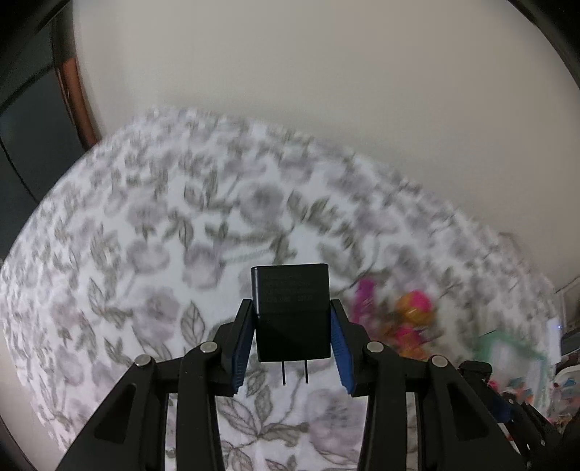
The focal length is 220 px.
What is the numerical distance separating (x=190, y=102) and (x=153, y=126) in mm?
125

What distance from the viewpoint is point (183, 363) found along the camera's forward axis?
0.062m

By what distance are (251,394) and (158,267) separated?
173mm

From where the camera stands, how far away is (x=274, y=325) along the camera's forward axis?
10.7 centimetres

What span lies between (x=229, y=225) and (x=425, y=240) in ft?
0.900

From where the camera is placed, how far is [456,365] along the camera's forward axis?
19.0 centimetres

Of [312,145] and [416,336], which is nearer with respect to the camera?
[416,336]

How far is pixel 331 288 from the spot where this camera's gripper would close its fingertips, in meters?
0.116

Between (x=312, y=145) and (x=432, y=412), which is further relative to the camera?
(x=312, y=145)

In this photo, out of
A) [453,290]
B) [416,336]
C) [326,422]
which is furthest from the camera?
[453,290]

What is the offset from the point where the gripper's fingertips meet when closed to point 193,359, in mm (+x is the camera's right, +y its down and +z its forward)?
(-33, 3, -66)

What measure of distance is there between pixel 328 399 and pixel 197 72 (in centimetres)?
65.9

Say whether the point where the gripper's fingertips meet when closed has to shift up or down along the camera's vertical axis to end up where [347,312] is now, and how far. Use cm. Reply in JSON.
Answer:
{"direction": "down", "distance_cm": 3.1}

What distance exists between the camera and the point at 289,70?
1.048 feet

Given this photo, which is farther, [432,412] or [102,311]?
[102,311]

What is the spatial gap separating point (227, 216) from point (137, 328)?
0.177 metres

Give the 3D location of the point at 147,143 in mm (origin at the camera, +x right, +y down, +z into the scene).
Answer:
(-300, -224, 363)

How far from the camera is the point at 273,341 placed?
106 millimetres

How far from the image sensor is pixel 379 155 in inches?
14.80

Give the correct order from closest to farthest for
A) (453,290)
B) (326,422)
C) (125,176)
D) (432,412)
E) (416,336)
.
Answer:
1. (432,412)
2. (326,422)
3. (416,336)
4. (453,290)
5. (125,176)

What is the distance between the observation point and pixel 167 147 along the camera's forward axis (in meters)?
0.354

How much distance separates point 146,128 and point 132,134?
39mm

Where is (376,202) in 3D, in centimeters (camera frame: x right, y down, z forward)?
(12.9, -6.9, 30.9)

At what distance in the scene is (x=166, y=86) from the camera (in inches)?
16.97

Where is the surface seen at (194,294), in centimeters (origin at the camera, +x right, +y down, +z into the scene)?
(-10.1, 4.8, 21.9)

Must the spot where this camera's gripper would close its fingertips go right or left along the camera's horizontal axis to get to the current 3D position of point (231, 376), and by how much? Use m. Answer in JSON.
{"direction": "left", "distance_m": 0.019}

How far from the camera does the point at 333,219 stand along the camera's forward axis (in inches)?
11.26
